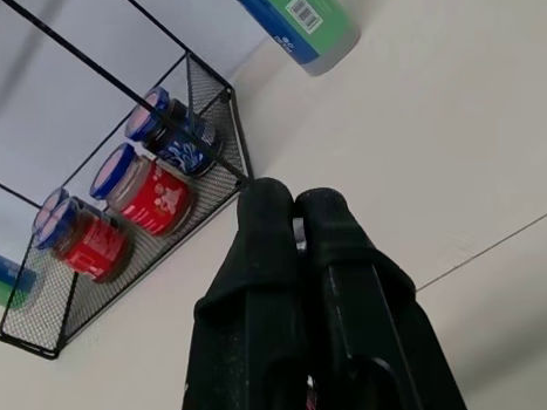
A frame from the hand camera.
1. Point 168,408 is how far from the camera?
30.8 cm
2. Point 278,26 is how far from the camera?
36.3 cm
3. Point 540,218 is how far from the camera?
20.4 cm
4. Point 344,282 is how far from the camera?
6.6 cm
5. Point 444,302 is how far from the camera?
21.4 cm
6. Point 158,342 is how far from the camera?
35.7 cm
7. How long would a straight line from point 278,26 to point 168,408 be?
29.2 cm
